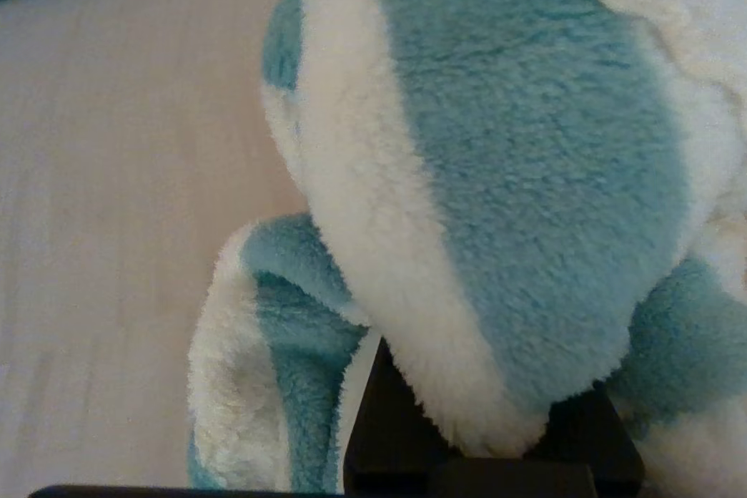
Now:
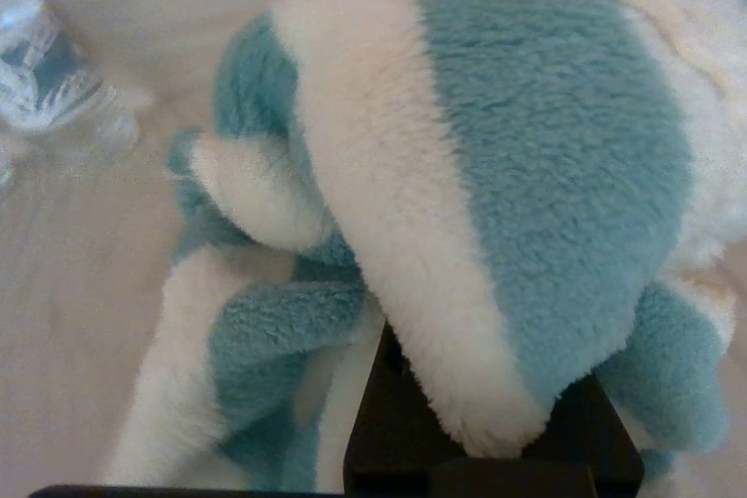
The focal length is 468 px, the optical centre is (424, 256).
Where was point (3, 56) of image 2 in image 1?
out of view
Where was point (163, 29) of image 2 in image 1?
out of view
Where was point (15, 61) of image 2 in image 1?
out of view
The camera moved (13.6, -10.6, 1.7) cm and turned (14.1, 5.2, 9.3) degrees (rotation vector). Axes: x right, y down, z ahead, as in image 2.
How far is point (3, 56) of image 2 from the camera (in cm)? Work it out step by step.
Same point in image 1: out of view, so can't triangulate
Depth by eye ≈ 26.0 cm
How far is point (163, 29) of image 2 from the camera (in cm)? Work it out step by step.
Same point in image 1: out of view, so can't triangulate
Depth by eye ≈ 32.5 cm
